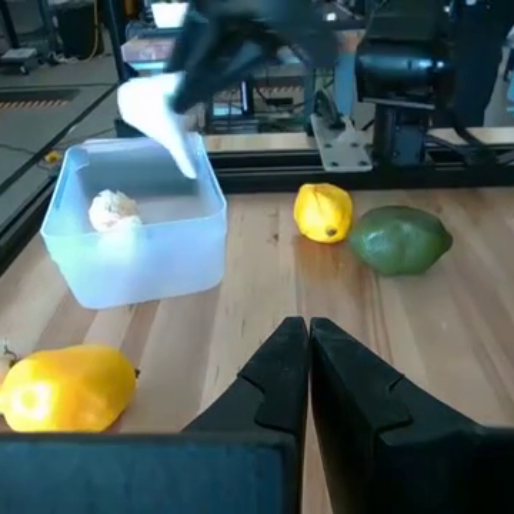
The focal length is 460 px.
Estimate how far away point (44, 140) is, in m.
3.238
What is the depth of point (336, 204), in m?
0.382
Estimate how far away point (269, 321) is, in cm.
32.3
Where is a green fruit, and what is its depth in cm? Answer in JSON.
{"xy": [400, 240], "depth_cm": 33.8}
